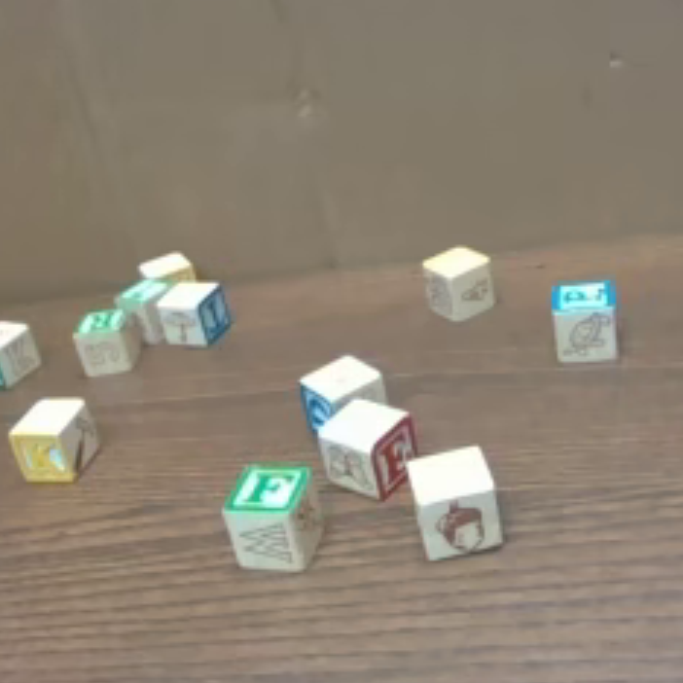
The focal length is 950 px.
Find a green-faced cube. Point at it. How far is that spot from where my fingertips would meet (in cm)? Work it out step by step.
Where the fingertips would meet: pixel (319, 659), depth ≈ 9.5 cm
Green-faced cube: pixel (275, 518), depth ≈ 37.7 cm
Forward = object depth - fingertip depth = 37.7 - 9.5 = 28.2 cm
Right of the fingertips ≈ -1.8 cm
Down from the fingertips ≈ 4.7 cm
Total distance = √(forward² + right² + down²) = √(28.2² + (-1.8)² + 4.7²) = 28.6 cm
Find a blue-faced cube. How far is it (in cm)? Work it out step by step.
Pixel: (579, 299)
Opposite edges: (585, 281), (585, 360)
Size in the image = 360 - 281 = 79 px
True size ≈ 4.0 cm
Distance = focal length · true size / size in the image = 950 · 4.0 / 79 = 48.1 cm
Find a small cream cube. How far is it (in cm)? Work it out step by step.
Pixel: (456, 494)
Opposite edges: (446, 454), (466, 552)
Size in the image = √((466 - 446)² + (552 - 454)²) = 100 px
True size ≈ 3.8 cm
Distance = focal length · true size / size in the image = 950 · 3.8 / 100 = 36.1 cm
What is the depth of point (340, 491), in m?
0.428
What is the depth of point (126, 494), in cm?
46.0
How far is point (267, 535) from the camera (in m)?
0.383
